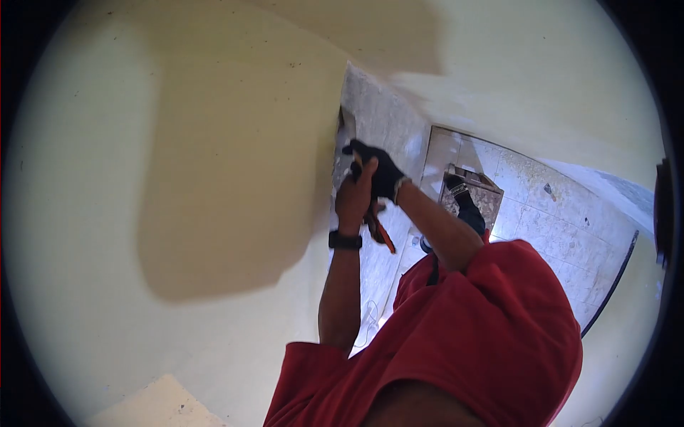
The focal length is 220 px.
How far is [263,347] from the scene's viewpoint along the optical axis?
46.9cm

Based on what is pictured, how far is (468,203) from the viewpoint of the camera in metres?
1.017

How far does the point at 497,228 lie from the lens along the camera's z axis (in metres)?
1.639

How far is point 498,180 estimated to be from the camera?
152.8cm

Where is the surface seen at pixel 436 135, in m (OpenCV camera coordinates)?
(0.850, -0.680, 1.663)

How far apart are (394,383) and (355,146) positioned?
405mm

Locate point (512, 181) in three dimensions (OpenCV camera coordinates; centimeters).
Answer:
(153.5, -29.0, 145.3)

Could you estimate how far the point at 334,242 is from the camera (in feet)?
1.282

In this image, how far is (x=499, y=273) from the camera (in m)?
0.195

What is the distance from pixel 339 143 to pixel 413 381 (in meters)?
0.447

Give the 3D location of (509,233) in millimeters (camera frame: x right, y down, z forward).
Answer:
(1584, 174, 1545)

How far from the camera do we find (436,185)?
6.143 ft

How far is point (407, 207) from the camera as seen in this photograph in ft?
1.273

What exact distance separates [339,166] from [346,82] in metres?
0.195

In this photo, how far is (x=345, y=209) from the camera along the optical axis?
38.7cm
